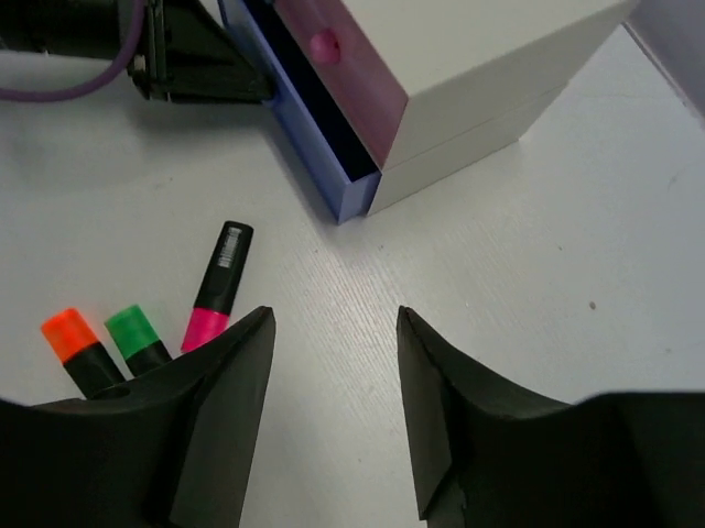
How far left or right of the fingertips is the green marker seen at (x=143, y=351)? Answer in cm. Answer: left by 14.1
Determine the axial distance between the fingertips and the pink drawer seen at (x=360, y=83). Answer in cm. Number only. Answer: 16.1
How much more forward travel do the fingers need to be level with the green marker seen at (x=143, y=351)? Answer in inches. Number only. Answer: 2.5
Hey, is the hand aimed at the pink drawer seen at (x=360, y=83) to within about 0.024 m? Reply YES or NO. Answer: YES
